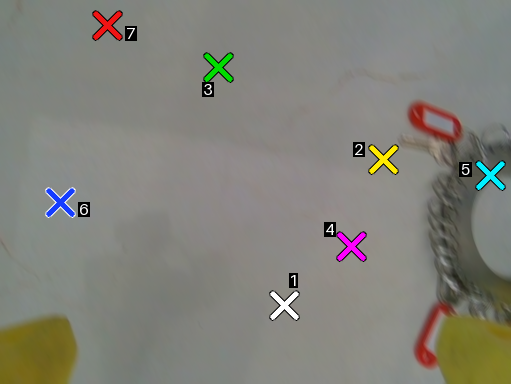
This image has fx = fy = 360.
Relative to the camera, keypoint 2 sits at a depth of 27 cm.
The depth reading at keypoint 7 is 22 cm.
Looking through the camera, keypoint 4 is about 26 cm away.
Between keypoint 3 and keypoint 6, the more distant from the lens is keypoint 3.
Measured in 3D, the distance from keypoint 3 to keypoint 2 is 14 cm.
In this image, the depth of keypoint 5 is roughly 30 cm.
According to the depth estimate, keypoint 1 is 24 cm from the camera.
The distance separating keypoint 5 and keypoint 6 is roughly 32 cm.
